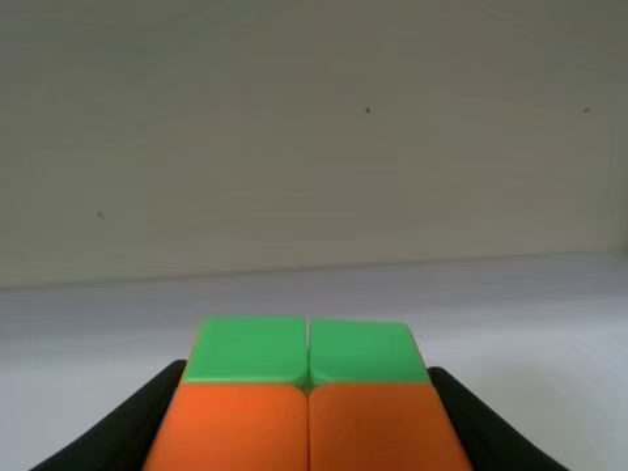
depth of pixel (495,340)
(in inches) 9.2 inches
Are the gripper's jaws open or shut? The gripper's jaws are shut.
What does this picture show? A gripper with green and orange tips and black sides is in front of an empty pale surface and a plain beige upright panel with a few dark specks.
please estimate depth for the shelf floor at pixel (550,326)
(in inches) 9.6 inches
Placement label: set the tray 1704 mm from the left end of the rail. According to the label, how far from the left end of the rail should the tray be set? The tray should be set 1704 mm from the left end of the rail.
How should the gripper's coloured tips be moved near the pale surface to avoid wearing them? Slowly, without scraping them
